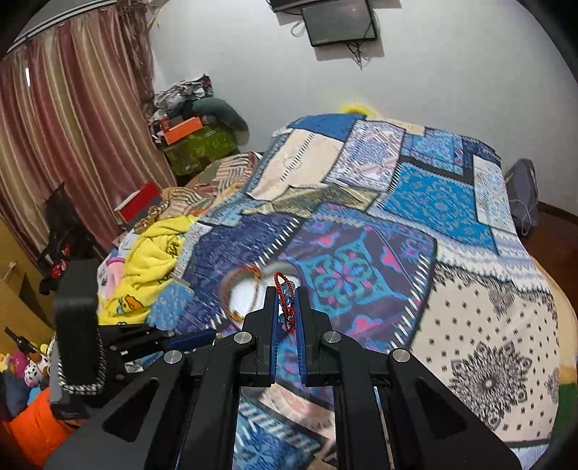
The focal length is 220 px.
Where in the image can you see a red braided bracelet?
(284, 300)

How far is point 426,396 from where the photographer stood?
45 millimetres

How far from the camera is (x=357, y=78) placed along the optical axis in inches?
39.86

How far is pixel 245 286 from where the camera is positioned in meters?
0.265

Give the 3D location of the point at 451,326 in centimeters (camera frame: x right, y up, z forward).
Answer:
(18.6, -9.6, 17.8)

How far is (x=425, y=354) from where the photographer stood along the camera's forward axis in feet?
0.578

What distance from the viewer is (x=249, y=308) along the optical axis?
0.240 m

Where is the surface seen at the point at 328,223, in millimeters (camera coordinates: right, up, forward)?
(68, 22, 324)

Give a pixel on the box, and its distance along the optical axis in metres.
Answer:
[249,289], 0.260 metres

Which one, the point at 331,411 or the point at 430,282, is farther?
the point at 430,282

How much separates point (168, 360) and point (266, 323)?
4.2 centimetres

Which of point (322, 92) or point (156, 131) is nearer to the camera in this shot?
point (322, 92)

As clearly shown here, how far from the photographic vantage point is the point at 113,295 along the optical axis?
0.461m

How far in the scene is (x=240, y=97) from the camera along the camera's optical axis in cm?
144.1

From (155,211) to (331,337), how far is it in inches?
40.00

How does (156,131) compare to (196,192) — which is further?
(156,131)

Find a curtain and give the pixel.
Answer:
(72, 127)

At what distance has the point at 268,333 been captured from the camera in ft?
0.262

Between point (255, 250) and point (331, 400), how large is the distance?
0.738 feet

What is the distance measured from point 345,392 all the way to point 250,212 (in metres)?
0.403
